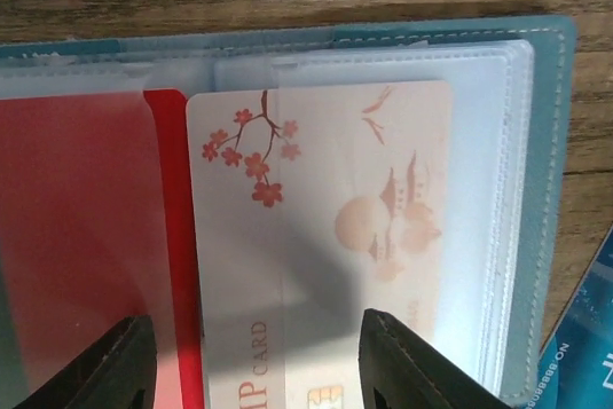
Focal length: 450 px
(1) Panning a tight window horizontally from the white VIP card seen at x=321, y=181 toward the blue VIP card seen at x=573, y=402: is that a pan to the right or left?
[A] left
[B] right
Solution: B
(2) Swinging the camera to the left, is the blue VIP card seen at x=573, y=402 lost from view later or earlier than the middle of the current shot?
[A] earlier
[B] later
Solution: A
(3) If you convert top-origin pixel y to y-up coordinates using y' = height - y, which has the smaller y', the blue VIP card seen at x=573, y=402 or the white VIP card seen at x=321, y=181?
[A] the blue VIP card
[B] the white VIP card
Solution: A
